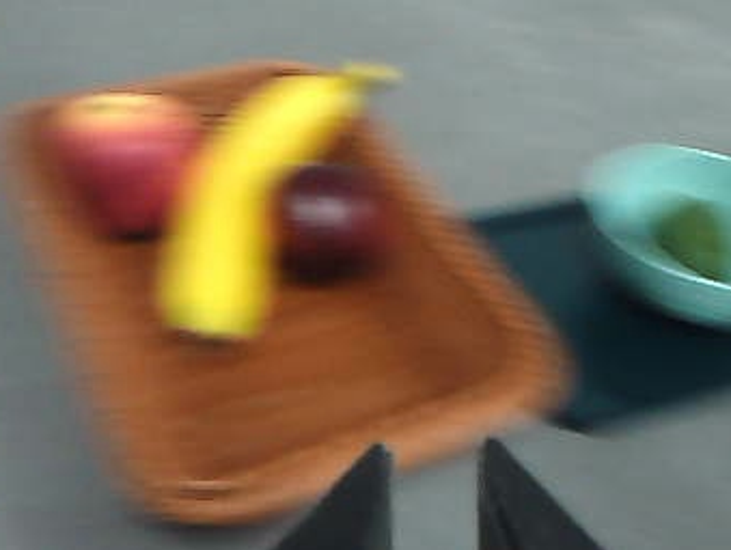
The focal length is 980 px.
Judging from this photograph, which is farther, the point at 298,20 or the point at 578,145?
the point at 298,20

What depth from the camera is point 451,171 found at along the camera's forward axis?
2.121 feet

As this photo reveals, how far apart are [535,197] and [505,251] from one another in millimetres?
65

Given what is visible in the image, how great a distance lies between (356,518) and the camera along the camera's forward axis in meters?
0.101

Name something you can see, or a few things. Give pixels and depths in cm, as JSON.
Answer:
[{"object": "avocado", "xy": [699, 238], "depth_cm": 53.4}]

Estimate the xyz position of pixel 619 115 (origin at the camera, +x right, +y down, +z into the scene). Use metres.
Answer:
(0.188, -0.118, 0.708)

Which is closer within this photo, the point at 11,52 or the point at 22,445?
the point at 22,445

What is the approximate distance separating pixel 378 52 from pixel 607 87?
0.178 meters

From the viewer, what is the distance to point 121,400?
42.0cm

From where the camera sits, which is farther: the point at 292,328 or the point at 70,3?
the point at 70,3

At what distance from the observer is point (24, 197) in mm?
508

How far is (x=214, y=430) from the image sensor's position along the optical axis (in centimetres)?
47.1

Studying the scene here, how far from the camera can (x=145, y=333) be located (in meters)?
0.514

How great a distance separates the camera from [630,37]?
2.601 feet

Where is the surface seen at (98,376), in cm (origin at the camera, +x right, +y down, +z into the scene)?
(-11.2, 4.2, 42.5)

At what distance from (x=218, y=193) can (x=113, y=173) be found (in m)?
0.054

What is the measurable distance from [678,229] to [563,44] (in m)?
0.288

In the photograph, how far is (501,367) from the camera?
0.459 meters
